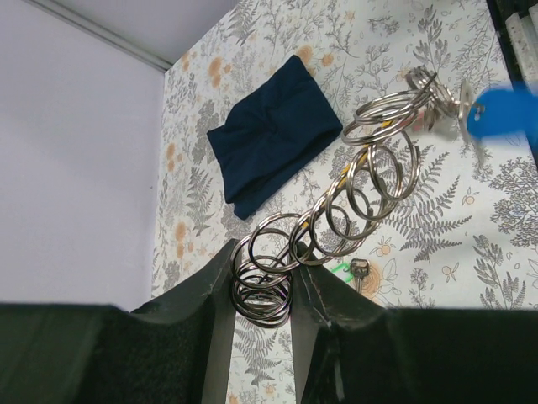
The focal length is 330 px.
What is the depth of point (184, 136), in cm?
74.7
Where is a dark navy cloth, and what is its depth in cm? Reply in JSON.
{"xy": [282, 125], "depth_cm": 47.5}
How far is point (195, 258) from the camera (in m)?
0.63
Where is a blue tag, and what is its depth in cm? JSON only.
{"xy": [510, 109], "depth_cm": 12.7}
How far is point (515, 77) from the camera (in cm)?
31.5
